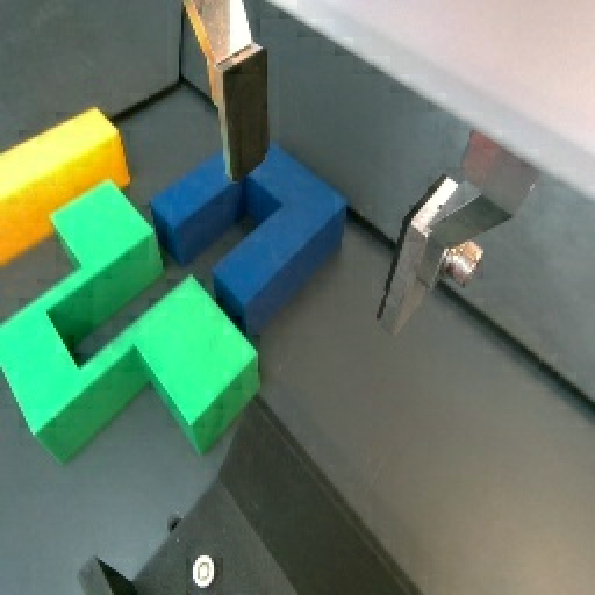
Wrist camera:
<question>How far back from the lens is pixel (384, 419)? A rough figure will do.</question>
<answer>~21 cm</answer>
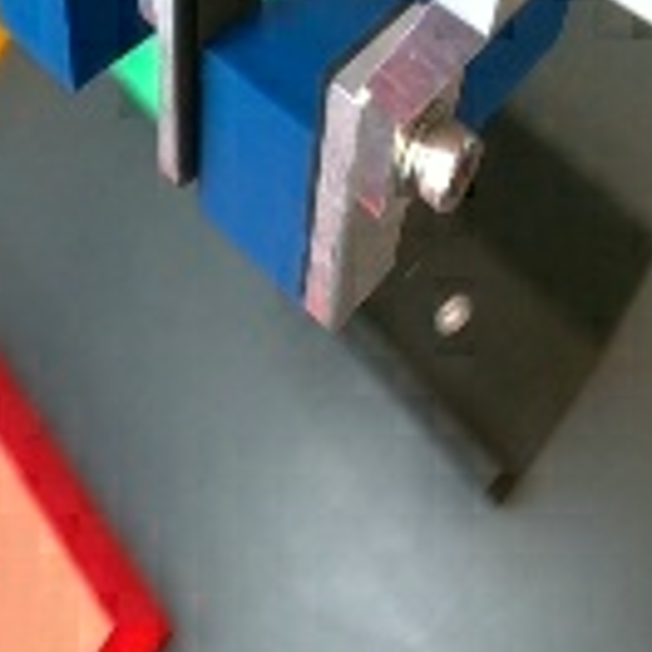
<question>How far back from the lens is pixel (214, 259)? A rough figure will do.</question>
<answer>~36 cm</answer>
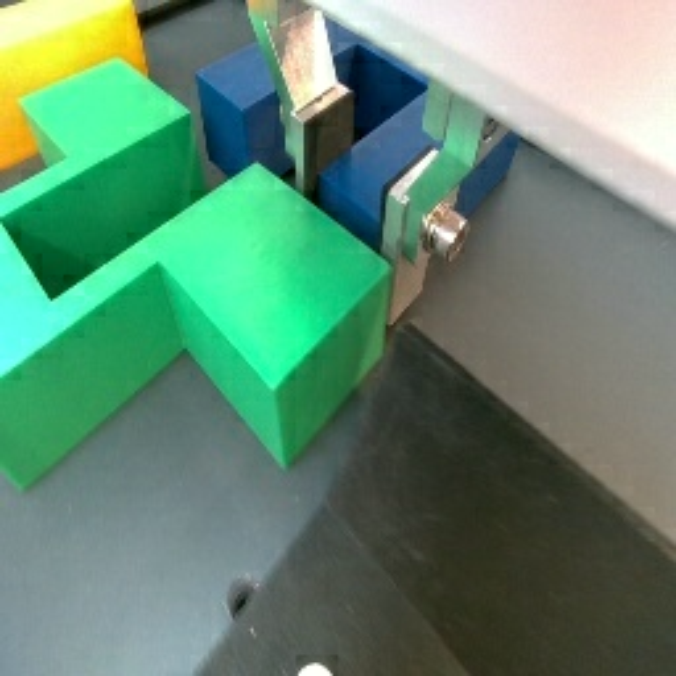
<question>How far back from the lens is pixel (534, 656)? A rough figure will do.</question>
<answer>~8 cm</answer>
